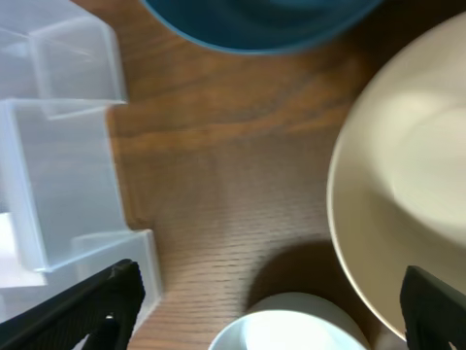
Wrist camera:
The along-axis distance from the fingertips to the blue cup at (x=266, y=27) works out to 16.3 cm.
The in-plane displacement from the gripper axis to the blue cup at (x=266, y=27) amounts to 0.1 cm to the left and 7.3 cm up.
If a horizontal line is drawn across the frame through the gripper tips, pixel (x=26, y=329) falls below it.
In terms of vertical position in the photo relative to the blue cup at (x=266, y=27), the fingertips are further down.
